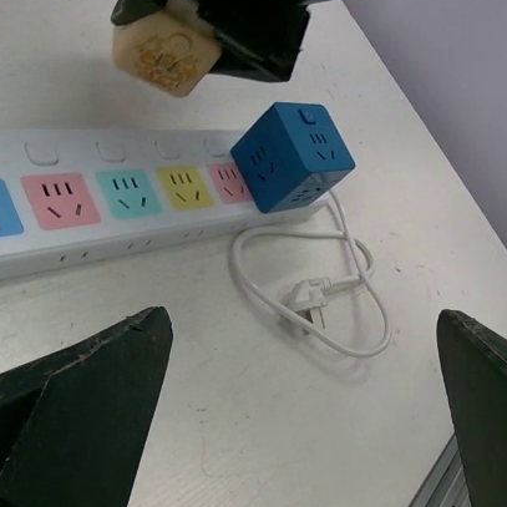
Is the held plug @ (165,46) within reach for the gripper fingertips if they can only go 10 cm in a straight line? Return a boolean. false
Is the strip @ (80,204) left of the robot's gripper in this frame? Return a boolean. true
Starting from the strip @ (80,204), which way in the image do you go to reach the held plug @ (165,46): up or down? up
